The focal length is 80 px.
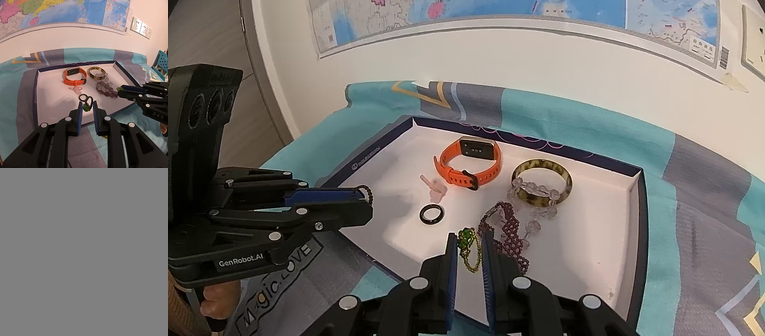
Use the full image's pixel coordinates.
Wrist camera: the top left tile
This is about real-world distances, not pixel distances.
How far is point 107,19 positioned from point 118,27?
0.074 meters

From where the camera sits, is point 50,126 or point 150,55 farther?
point 150,55

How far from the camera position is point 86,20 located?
239mm

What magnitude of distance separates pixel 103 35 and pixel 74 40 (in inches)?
5.35

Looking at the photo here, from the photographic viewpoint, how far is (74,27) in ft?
0.820

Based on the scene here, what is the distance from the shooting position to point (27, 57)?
0.246m

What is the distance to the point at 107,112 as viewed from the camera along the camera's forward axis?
6.87 inches

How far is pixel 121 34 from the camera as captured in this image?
317 millimetres

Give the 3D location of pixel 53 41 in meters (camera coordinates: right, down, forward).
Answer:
(-0.120, -0.166, 0.263)

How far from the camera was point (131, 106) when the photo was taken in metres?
0.190

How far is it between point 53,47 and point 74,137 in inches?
12.20

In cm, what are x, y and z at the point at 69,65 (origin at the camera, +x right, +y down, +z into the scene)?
(-4.6, -5.9, 24.8)

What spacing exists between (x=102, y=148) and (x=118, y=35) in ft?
1.464

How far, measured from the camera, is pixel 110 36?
0.314 metres

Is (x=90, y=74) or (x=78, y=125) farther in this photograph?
(x=90, y=74)

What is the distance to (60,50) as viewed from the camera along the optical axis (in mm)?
287
